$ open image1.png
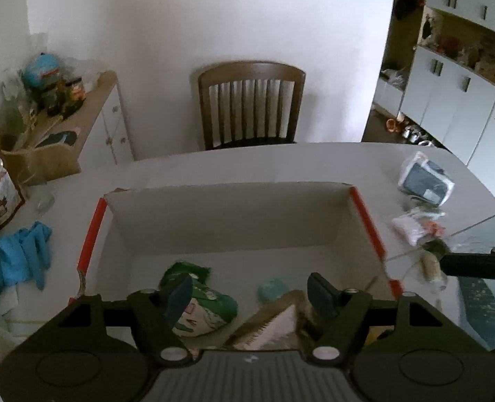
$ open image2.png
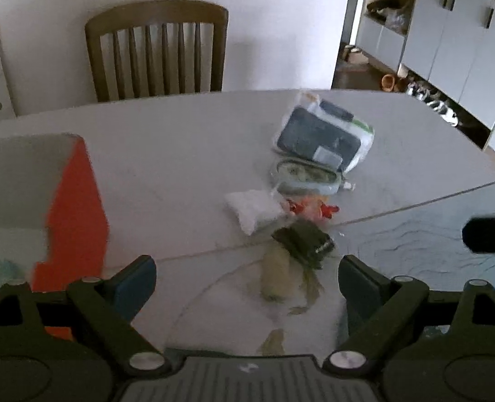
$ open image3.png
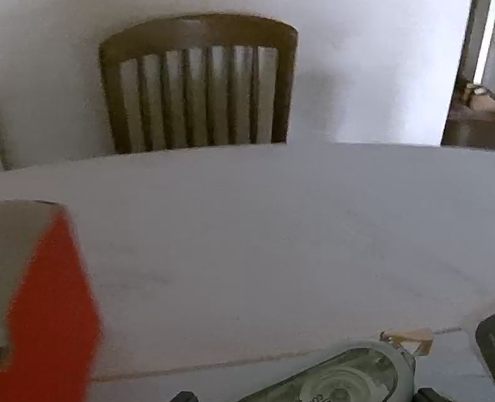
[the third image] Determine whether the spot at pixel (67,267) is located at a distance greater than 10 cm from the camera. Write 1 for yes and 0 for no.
1
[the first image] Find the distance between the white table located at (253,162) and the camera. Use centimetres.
around 47.0 cm
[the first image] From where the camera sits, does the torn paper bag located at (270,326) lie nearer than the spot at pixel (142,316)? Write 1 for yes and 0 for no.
0
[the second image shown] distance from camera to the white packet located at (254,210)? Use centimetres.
around 32.3 cm
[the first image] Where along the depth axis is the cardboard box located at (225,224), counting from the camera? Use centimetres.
around 29.2 cm
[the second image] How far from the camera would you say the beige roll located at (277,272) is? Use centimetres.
around 27.7 cm
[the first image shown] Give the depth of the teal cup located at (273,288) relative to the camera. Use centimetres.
around 26.8 cm
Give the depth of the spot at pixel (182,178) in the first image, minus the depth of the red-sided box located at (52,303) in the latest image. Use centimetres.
18.8 cm
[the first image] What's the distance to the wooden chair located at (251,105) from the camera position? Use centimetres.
around 105.3 cm
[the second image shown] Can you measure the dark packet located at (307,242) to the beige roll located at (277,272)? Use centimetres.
around 3.6 cm
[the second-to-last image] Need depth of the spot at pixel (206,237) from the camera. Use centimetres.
around 31.8 cm
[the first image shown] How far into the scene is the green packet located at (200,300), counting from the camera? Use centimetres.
around 23.6 cm
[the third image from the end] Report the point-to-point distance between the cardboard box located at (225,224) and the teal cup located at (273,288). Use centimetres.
around 9.0 cm
